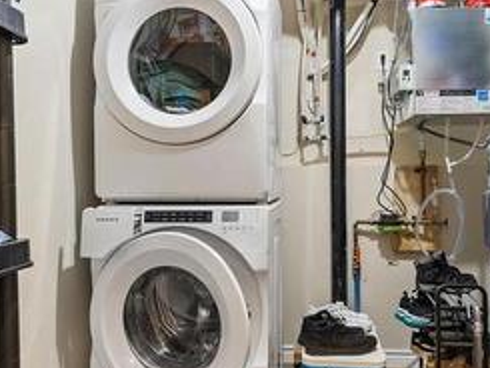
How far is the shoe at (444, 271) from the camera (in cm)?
285.5
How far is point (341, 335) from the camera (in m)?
2.36
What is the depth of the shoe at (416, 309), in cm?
273.4
